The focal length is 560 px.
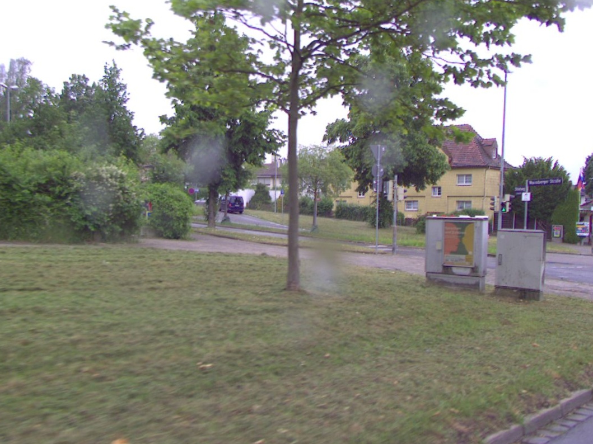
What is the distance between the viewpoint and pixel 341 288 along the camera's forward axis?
931 centimetres

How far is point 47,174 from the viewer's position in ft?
50.3

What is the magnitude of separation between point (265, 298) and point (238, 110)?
2542 millimetres

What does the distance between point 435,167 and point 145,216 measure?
32.3 meters

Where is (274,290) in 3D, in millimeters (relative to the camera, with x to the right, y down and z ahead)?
(-345, 993, 8362)

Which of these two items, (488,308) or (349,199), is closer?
(488,308)

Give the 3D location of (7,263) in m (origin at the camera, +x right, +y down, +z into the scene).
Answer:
(-4.54, 0.63, 8.37)

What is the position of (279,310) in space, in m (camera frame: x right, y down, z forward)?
(-0.24, 1.12, 7.32)

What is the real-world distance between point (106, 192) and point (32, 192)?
2.01 m

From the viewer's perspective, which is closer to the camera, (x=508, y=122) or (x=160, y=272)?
(x=160, y=272)

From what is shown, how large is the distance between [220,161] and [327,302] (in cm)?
1999

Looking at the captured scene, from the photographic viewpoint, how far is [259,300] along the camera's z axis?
7748 millimetres

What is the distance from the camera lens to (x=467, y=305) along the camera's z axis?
920cm

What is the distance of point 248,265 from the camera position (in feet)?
37.1

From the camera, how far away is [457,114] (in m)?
8.23

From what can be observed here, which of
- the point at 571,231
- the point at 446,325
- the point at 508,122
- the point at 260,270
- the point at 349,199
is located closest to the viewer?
the point at 446,325

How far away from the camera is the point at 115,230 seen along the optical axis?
1639cm

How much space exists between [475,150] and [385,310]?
54834 mm

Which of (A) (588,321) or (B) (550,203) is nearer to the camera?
(A) (588,321)

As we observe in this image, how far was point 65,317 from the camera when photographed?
560 centimetres

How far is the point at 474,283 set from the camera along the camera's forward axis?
11281 millimetres

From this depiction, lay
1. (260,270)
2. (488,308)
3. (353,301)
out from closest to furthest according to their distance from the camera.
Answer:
(353,301) → (488,308) → (260,270)

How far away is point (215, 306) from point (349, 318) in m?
1.74
